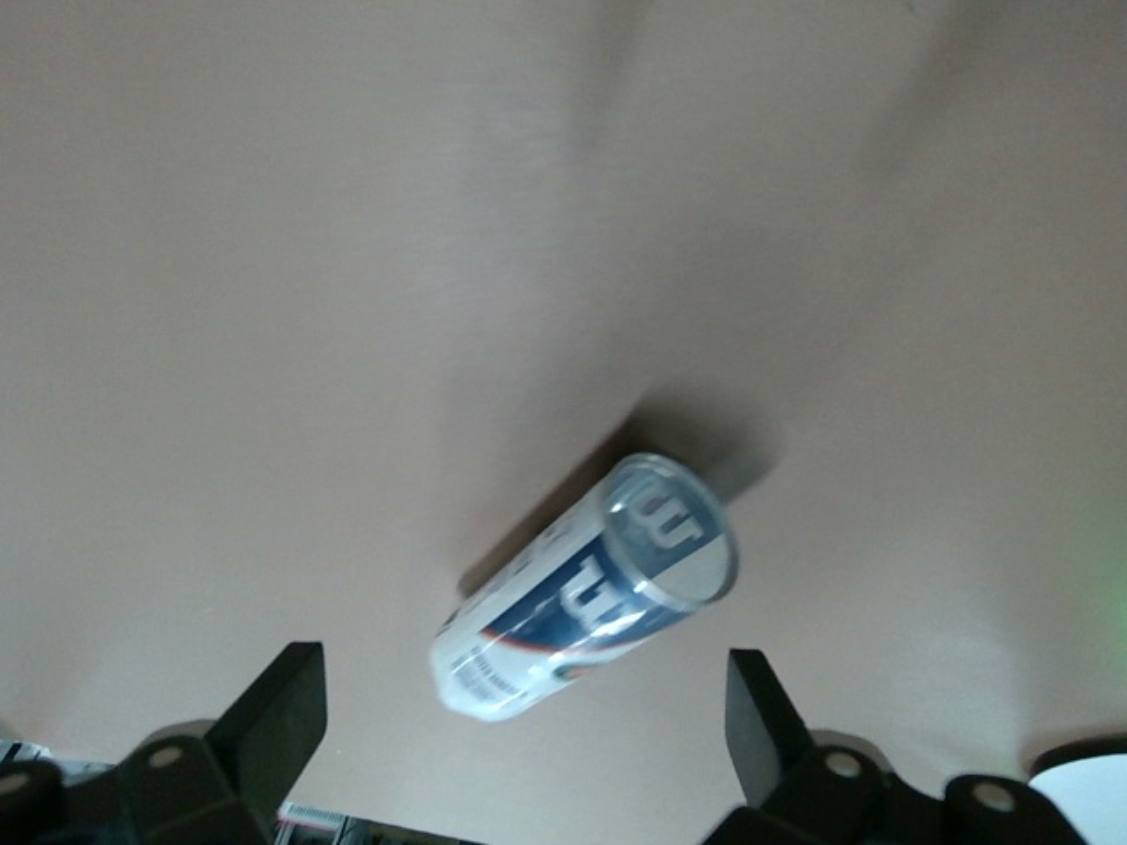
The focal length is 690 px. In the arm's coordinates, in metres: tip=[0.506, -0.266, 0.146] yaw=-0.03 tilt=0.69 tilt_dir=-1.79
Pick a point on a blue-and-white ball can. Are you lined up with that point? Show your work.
Blue-and-white ball can: at (581, 590)
Where the gripper would land, going straight down: (597, 323)
Error right in the image ~ 0.002 m
Error up in the image ~ -0.095 m
Image right, in the arm's axes = (cos(yaw), sin(yaw)) = (cos(-0.03), sin(-0.03)) = (1.000, -0.030)
Image up, in the arm's axes = (-sin(yaw), cos(yaw)) = (0.030, 1.000)
Move = error right * image right + error up * image up = 0.002 * (1.000, -0.030) + (-0.095) * (0.030, 1.000) = (-0.001, -0.095) m
Target = tip + move = (0.506, -0.266) + (-0.001, -0.095) = (0.505, -0.361) m
Distance to move = sqrt((-0.001)**2 + (-0.095)**2) = 0.095 m
Lined up (within 0.02 m)? 0.095 >= 0.02, so no
